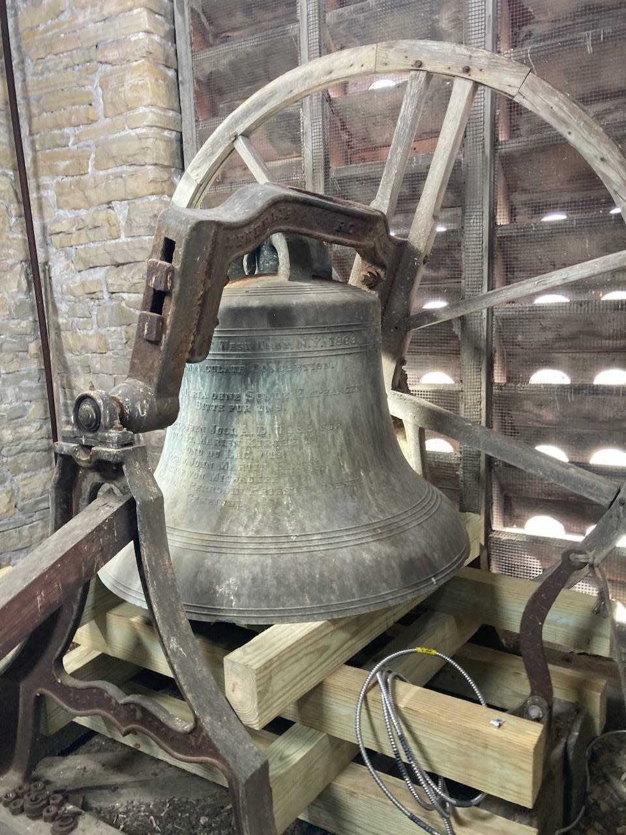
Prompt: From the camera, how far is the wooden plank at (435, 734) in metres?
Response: 2.22 m.

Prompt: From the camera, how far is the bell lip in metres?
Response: 2.30 m.

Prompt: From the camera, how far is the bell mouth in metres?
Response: 2.34 m.

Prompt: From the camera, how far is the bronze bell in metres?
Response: 2.45 m.

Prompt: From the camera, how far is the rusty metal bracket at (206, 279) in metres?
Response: 2.20 m.

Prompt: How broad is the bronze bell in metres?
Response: Maybe 0.86 m.

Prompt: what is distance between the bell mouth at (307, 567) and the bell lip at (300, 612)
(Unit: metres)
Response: Estimated: 0.11 m.

